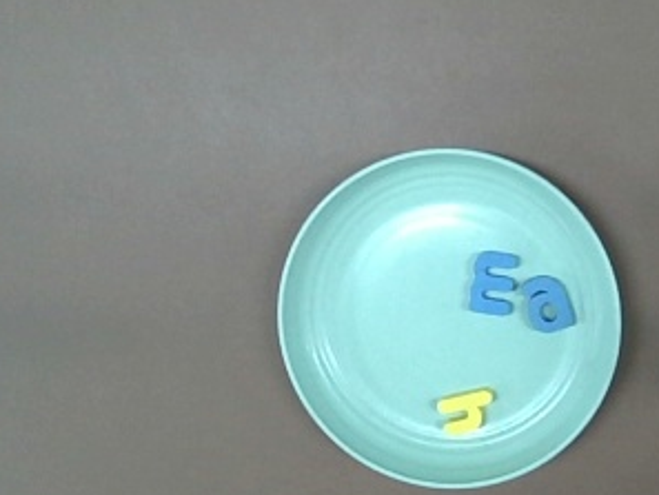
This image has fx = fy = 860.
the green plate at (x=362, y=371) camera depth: 0.53 m
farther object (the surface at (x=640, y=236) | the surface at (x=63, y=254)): the surface at (x=63, y=254)
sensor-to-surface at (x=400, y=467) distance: 0.52 m
